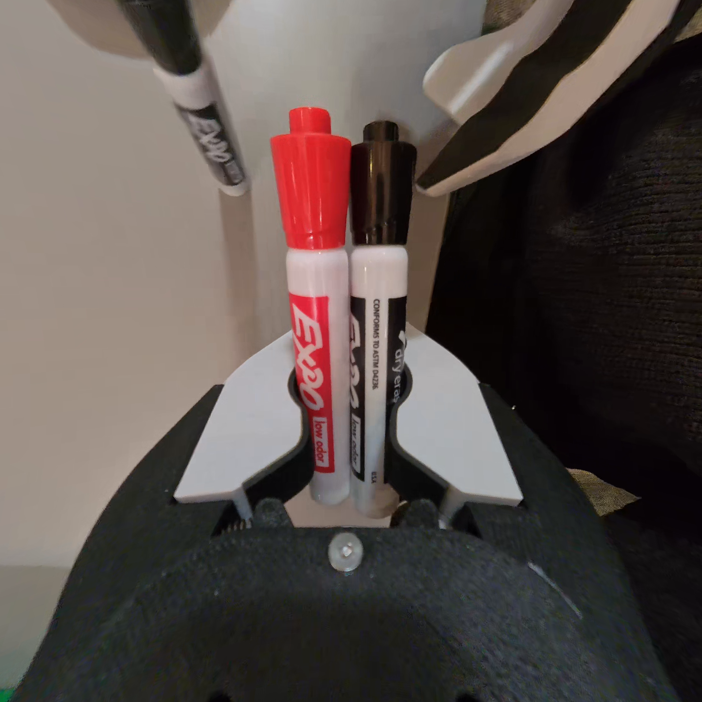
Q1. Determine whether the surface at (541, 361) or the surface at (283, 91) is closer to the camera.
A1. The surface at (283, 91) is closer.

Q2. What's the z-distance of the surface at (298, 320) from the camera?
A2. Around 3.2 inches.

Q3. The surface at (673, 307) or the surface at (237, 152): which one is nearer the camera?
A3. Going with the surface at (237, 152).

